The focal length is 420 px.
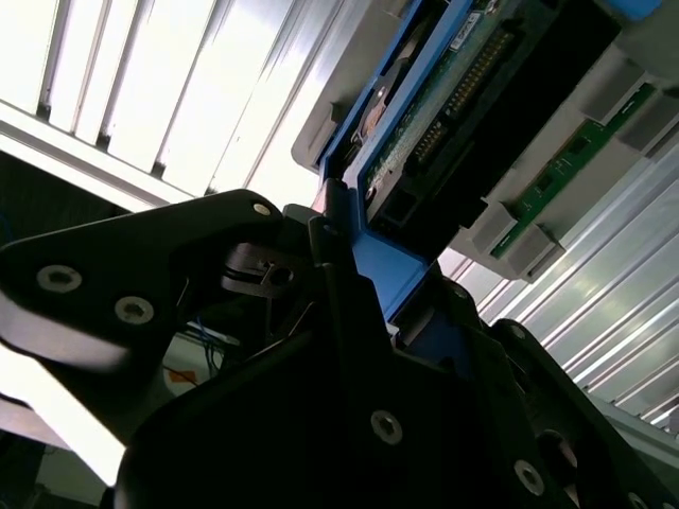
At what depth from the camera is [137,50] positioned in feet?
0.842

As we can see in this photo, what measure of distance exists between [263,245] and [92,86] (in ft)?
0.781

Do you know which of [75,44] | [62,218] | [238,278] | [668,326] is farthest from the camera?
[62,218]

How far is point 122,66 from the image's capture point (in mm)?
262

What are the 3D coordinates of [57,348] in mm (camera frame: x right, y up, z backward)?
(-43, -15, -64)

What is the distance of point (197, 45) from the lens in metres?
0.255

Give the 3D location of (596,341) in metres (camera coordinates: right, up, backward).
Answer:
(0.234, -0.082, -0.377)

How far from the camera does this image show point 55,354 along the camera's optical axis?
6.5 cm

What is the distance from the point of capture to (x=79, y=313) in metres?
0.064

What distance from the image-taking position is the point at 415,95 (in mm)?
136

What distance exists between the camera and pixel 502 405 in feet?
0.262

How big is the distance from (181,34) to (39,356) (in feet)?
0.798

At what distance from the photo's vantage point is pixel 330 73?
262 millimetres

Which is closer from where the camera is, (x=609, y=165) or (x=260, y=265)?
(x=260, y=265)

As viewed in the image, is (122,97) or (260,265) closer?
(260,265)

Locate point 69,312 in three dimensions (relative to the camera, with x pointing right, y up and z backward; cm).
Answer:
(-4.1, -0.9, -6.3)

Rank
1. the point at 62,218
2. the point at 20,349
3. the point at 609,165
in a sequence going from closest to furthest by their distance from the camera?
the point at 20,349 < the point at 609,165 < the point at 62,218

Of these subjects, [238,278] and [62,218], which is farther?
[62,218]

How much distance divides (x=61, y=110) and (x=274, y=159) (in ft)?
0.472

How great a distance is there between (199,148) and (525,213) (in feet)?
0.748

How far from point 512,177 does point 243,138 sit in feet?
0.611

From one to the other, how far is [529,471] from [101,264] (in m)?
0.081

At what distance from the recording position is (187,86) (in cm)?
26.8
